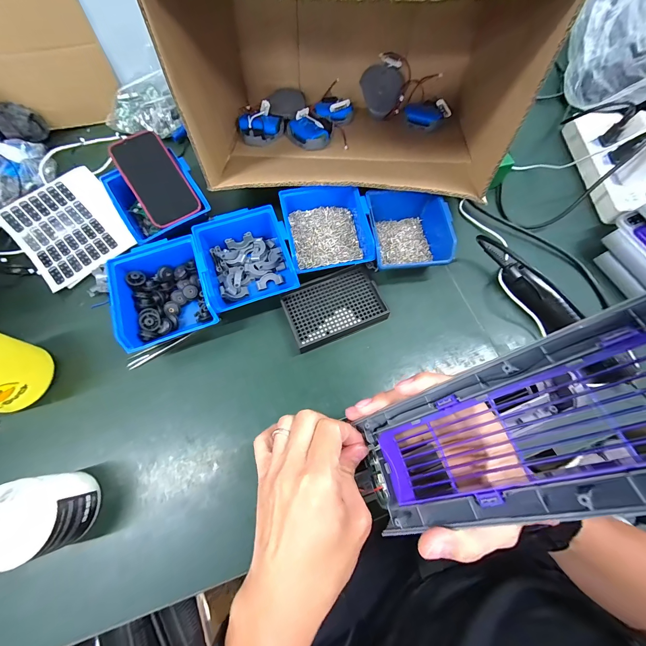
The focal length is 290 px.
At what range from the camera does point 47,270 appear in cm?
45.5

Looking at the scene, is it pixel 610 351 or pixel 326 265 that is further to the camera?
pixel 326 265

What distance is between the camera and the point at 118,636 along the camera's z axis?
2.286 ft

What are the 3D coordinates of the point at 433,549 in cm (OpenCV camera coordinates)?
(6.8, 13.9, 17.8)

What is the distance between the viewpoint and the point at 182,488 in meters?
0.343

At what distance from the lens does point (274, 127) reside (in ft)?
1.675

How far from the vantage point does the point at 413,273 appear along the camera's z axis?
1.457ft

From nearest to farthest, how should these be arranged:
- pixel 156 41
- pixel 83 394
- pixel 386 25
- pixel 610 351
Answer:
pixel 610 351 < pixel 156 41 < pixel 83 394 < pixel 386 25

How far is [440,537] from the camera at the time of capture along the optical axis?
18.0cm

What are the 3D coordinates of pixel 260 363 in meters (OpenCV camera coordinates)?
(-0.086, 0.056, 0.397)

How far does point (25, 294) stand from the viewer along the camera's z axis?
439mm

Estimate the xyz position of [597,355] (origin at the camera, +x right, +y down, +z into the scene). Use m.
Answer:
(0.147, 0.017, 0.156)

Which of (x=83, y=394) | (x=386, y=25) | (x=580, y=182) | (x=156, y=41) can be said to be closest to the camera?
(x=156, y=41)

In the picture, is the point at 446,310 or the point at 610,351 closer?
the point at 610,351

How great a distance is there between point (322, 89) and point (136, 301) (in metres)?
0.520

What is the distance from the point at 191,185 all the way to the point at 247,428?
0.361 metres

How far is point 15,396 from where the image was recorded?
1.144ft

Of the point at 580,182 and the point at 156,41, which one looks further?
the point at 580,182

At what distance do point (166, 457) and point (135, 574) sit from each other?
0.405 feet

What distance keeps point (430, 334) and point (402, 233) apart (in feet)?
0.556

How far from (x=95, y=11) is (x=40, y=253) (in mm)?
408

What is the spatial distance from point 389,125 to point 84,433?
684 mm

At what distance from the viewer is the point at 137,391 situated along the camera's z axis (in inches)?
15.05
